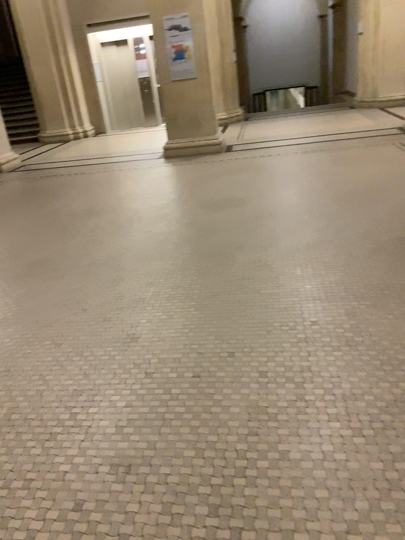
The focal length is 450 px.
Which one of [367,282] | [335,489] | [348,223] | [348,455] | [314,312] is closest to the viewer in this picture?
[335,489]

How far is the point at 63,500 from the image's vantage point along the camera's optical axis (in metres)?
1.57

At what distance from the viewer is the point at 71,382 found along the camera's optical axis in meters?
2.18

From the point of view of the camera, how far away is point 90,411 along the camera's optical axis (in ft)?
6.48

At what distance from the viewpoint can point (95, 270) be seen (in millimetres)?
3449

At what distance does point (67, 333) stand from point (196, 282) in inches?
35.6

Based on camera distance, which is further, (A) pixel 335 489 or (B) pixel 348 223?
(B) pixel 348 223

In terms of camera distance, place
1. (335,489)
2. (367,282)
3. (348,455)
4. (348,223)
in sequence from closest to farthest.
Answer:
(335,489)
(348,455)
(367,282)
(348,223)

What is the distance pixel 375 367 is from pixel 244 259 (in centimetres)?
144

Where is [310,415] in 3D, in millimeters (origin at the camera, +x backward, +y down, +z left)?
(-1806, 613, -439)

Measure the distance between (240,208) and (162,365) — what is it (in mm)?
2506

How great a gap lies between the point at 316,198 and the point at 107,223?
6.91ft

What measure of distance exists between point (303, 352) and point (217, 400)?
524 mm

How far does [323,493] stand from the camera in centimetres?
148

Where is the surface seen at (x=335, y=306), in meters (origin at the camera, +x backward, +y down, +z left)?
(-2.55, 0.24, -0.76)

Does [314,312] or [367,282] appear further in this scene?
[367,282]

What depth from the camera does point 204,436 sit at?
1.77 metres

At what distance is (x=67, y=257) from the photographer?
377 centimetres

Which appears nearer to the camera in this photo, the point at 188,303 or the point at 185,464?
the point at 185,464

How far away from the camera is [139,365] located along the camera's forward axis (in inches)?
88.7

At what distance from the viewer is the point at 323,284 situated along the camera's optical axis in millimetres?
2795

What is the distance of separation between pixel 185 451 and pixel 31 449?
63 centimetres

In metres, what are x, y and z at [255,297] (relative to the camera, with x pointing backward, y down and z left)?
(-2.75, 0.21, -0.33)
